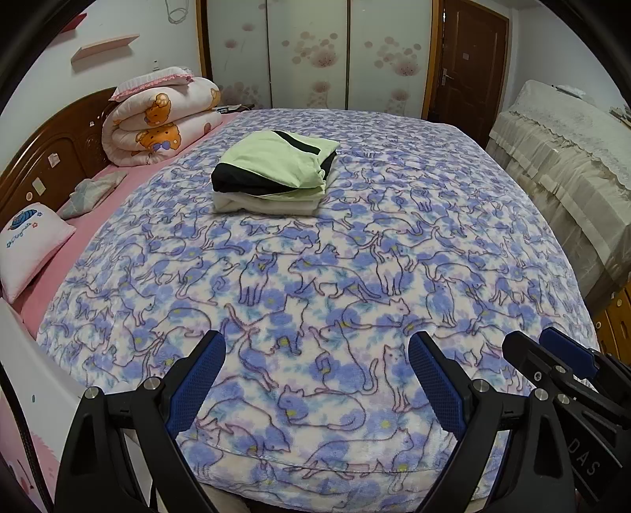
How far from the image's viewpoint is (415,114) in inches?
68.82

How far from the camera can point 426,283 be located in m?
0.414

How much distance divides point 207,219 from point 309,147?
333 millimetres

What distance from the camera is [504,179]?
2.328ft

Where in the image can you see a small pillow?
[28, 245]

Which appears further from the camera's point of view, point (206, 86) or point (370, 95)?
point (370, 95)

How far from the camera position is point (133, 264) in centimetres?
44.4

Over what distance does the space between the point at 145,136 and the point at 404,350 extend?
4.299 ft

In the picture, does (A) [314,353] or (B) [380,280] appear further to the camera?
(B) [380,280]

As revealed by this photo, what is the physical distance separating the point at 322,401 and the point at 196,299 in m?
0.268

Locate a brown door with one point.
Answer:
(469, 63)

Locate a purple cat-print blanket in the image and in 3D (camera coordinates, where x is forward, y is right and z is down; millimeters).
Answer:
(335, 284), at (413, 37, 28)

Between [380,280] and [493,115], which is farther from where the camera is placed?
[493,115]

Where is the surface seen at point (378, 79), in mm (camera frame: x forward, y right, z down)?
(1588, 551, -1626)

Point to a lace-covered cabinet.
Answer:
[564, 158]

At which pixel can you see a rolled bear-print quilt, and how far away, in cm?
[162, 122], 81.8 cm

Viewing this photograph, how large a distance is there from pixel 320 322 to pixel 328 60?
2.197m

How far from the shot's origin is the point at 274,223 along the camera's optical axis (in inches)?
21.07

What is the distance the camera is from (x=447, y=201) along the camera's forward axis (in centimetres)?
58.7

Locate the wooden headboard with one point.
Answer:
(51, 158)

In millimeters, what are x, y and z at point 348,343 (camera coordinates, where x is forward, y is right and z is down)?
(341, 49, 111)

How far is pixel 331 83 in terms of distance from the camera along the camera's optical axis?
5.543 feet

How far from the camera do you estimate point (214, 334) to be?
0.113m
